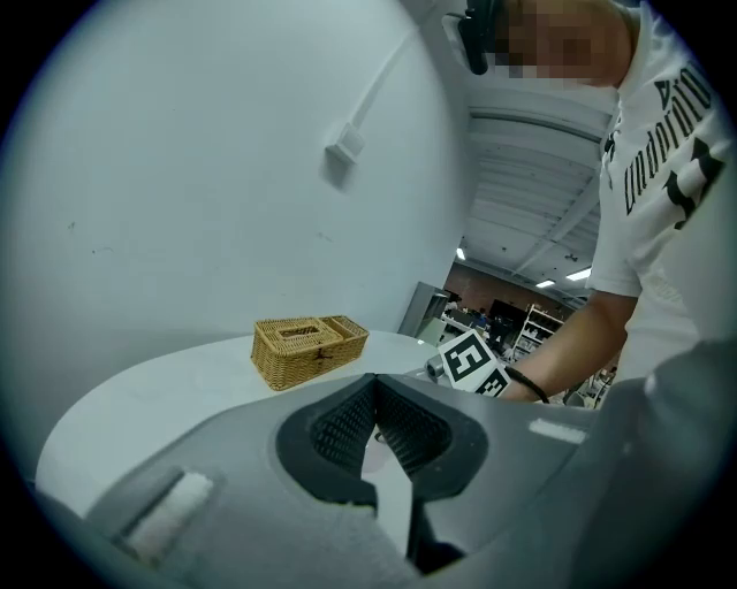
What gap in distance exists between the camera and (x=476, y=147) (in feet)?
4.300

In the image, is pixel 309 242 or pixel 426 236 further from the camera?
pixel 426 236

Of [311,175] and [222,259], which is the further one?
[311,175]

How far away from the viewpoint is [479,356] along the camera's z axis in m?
0.181

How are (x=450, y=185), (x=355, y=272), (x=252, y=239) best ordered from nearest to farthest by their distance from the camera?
1. (x=252, y=239)
2. (x=355, y=272)
3. (x=450, y=185)

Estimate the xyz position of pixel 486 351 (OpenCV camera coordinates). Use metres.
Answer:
(0.137, 0.070, 0.179)

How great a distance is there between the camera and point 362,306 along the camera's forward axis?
821 millimetres

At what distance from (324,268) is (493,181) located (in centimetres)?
247.0

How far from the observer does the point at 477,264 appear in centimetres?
457.9

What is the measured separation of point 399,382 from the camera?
0.325 feet

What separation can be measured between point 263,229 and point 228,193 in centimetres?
11.2

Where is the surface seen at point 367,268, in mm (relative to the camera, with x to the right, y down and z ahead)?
(-12, -102, 740)

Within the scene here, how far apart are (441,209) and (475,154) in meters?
1.024

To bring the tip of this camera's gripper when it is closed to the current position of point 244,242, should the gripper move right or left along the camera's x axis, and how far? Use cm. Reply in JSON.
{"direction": "left", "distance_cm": 29.4}

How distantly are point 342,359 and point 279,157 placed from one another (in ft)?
1.756

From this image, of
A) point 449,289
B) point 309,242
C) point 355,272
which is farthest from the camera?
point 449,289

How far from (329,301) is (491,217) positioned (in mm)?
3244

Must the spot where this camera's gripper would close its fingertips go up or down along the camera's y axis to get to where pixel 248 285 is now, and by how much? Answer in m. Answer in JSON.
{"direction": "up", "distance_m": 0.070}

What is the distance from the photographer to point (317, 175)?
15.84 inches

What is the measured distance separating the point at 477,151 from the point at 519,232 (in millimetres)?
1913

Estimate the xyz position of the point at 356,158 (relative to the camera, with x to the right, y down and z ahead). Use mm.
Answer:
(-40, -382, 421)

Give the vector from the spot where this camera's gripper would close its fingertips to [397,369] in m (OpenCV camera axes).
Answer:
(0.084, 0.210, 0.448)

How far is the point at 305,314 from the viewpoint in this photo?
56.6cm

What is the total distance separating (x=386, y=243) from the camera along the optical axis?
769 mm

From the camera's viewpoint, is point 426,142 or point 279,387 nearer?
point 279,387

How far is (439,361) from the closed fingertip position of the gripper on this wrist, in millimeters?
151

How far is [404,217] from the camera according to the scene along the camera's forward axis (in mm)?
806
